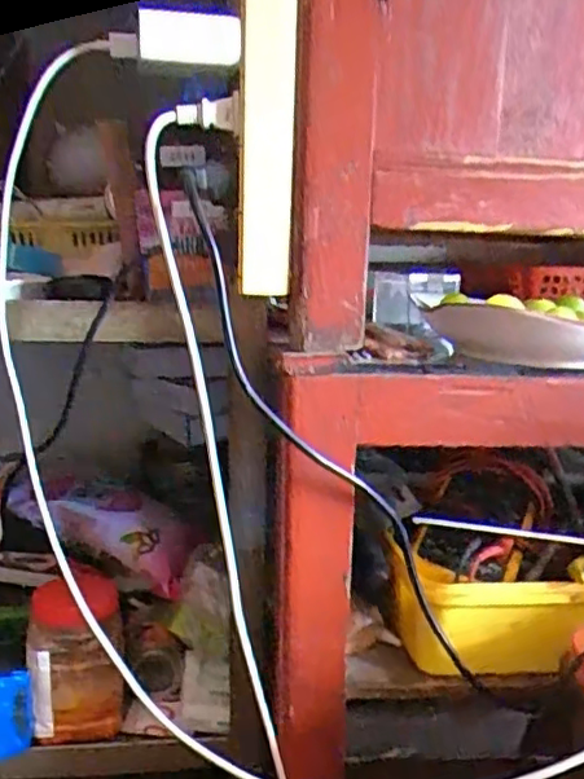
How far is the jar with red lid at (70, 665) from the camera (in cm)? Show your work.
Opposite edges: (75, 564), (84, 742)
Physical size ≈ 15.4 cm
Size in the image = √((84 - 75)² + (742 - 564)²) = 178 px
Focal length ≈ 720 px
Distance from the camera = focal length · physical size / size in the image = 720 · 15.4 / 178 = 62.3 cm
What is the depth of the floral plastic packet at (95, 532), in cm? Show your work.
Opposite edges: (16, 474), (181, 575)
Physical size ≈ 20.5 cm
Size in the image = √((181 - 16)² + (575 - 474)²) = 193 px
Distance from the camera = focal length · physical size / size in the image = 720 · 20.5 / 193 = 76.5 cm
